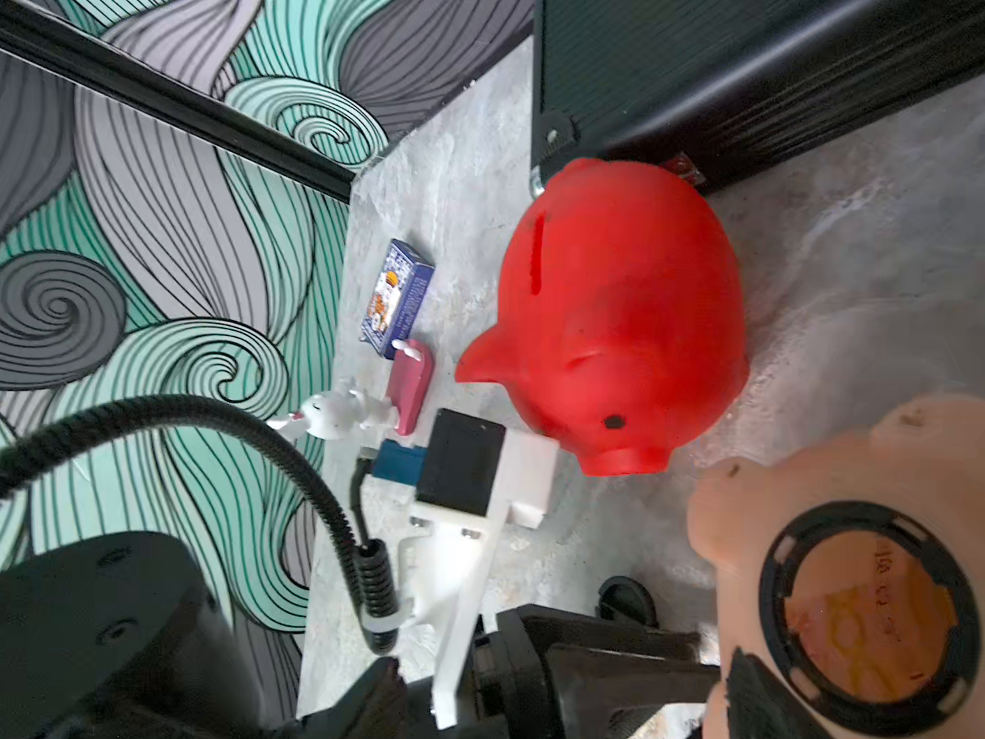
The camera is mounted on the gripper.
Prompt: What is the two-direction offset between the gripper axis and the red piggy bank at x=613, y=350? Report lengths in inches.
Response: 0.7in to the right / 1.5in up

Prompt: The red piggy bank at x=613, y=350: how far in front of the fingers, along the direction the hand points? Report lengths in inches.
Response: 3.2in

